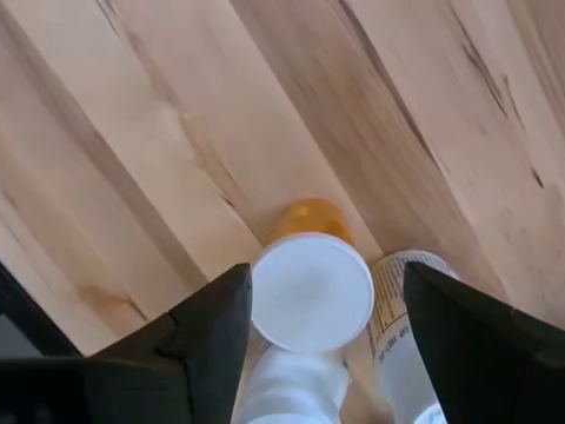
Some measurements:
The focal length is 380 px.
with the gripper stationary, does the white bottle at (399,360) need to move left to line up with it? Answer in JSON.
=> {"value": true}
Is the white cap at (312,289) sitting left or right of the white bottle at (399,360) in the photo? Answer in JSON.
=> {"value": "left"}
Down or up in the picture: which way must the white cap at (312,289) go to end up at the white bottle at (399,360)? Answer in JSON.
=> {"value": "down"}
